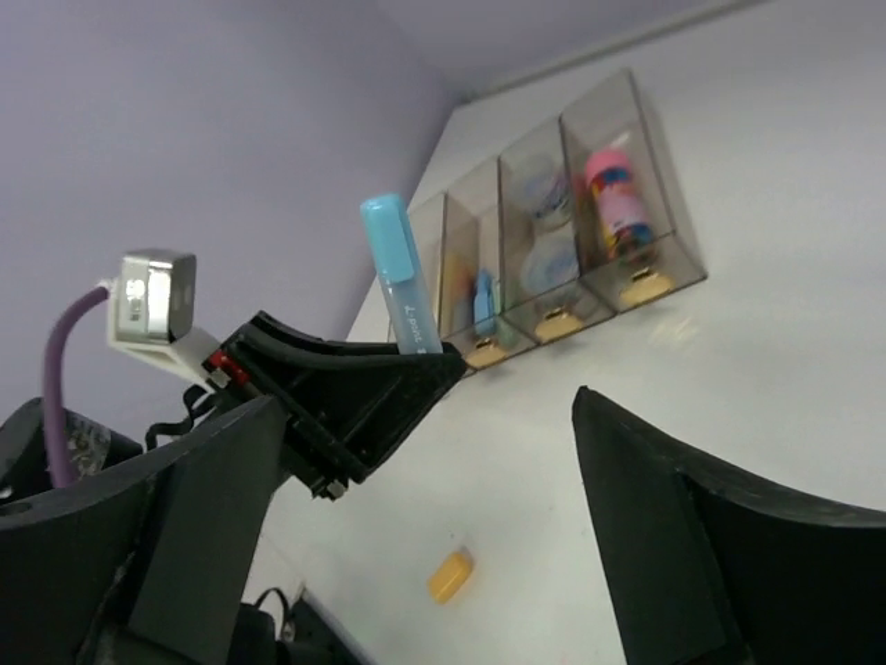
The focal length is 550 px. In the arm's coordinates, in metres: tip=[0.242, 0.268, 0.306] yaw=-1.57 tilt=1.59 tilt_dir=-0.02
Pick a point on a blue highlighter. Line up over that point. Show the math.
Blue highlighter: pixel (385, 220)
Where the gripper would land: (777, 609)
Offset right in the picture ≈ -0.048 m
Offset up in the picture ≈ 0.143 m
Picture right, in the arm's axes = (cos(yaw), sin(yaw)) = (cos(-1.57), sin(-1.57)) = (0.001, -1.000)
Picture up, in the arm's axes = (-sin(yaw), cos(yaw)) = (1.000, 0.001)
Move = offset right * picture right + offset up * picture up = -0.048 * (0.001, -1.000) + 0.143 * (1.000, 0.001) = (0.143, 0.048) m
New position = tip + move = (0.242, 0.268) + (0.143, 0.048) = (0.385, 0.316) m
Distance to move = sqrt(0.143^2 + 0.048^2) = 0.151 m
Already lined up (within 0.02 m)? 0.151 >= 0.02, so no
